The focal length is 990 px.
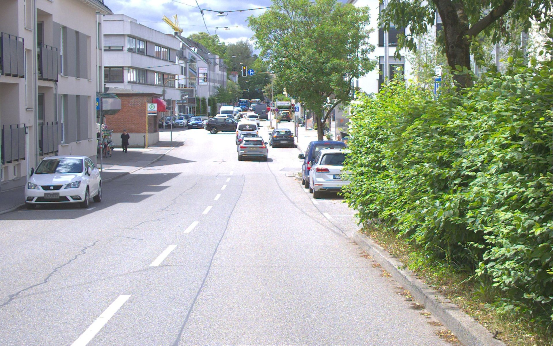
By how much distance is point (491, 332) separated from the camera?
301 inches

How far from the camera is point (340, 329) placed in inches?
335

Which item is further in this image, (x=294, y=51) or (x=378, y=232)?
(x=294, y=51)

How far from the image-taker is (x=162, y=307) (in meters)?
9.48

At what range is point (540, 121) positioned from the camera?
6.58 m

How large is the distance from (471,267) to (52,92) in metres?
32.3

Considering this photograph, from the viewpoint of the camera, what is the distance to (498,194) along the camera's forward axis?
22.6ft

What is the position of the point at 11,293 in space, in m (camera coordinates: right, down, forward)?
(-2.78, 1.30, 10.44)

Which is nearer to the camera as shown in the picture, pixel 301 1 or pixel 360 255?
pixel 360 255

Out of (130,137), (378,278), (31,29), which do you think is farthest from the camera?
(130,137)

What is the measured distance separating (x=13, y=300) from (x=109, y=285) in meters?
1.50

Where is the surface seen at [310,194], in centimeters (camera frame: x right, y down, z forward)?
(121, 84, 3321)

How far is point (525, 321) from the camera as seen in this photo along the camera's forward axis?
772 centimetres

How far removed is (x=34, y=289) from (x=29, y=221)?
1139cm

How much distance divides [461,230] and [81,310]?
3.65 meters

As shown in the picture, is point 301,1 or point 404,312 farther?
point 301,1

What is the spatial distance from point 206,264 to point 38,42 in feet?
81.4

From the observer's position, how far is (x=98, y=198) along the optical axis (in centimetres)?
3010

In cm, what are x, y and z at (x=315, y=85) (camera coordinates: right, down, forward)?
(181, -366, 4329)

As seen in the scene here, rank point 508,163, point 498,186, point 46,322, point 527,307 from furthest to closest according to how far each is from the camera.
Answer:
1. point 46,322
2. point 527,307
3. point 498,186
4. point 508,163

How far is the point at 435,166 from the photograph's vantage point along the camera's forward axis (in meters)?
10.1

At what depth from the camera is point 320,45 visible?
43368 millimetres

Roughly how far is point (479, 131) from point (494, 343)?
1553 millimetres
